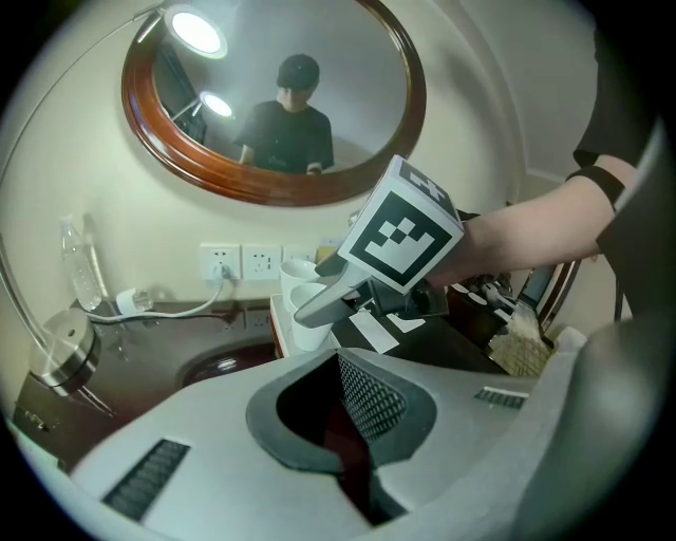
please estimate depth for the spot at (252, 353)
Reply in plain English.
Answer: From where the picture was taken, the spot at (252, 353) is about 25.6 cm away.
Guess how far the spot at (452, 187) is from the lens. Reply in plain English.
Answer: The depth of the spot at (452, 187) is 60.2 cm.
Quick one: depth of the spot at (472, 309)? Reply in plain English.
Answer: The distance from the camera to the spot at (472, 309) is 84.2 cm.
